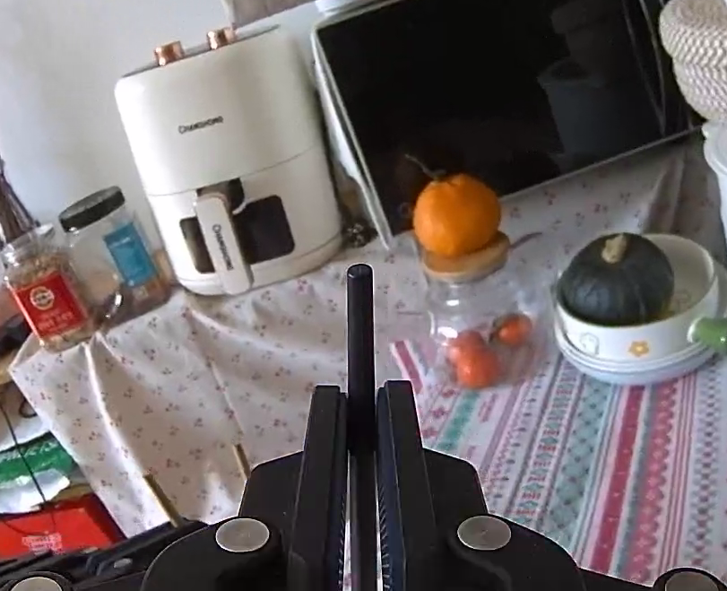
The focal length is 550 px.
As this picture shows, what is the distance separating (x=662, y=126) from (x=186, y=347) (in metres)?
0.642

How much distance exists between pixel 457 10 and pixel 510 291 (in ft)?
0.950

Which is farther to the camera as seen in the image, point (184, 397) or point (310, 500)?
point (184, 397)

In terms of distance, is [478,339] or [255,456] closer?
[478,339]

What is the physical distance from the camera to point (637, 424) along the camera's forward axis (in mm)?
525

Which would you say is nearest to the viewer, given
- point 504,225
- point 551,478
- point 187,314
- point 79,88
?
point 551,478

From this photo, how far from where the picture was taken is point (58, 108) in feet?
3.165

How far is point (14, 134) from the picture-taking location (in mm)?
976

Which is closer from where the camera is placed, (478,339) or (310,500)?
(310,500)

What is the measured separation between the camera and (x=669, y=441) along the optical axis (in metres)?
0.493

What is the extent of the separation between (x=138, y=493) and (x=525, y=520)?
59.1cm

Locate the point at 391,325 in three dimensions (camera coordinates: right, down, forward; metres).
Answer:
(0.034, 0.037, 0.820)

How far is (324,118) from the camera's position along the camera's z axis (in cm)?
81.2

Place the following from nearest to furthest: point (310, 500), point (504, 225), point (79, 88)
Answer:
1. point (310, 500)
2. point (504, 225)
3. point (79, 88)

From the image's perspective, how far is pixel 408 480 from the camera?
93mm

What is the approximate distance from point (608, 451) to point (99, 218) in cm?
65.1

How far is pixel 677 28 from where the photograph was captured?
1.611 ft

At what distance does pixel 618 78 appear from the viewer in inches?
26.69

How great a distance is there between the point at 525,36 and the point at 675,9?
0.577ft

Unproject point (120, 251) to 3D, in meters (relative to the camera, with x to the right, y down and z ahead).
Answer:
(-0.310, -0.052, 0.810)

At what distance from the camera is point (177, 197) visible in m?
0.764

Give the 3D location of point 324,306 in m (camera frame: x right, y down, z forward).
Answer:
(-0.048, 0.013, 0.812)

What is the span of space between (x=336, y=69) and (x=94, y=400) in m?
0.537
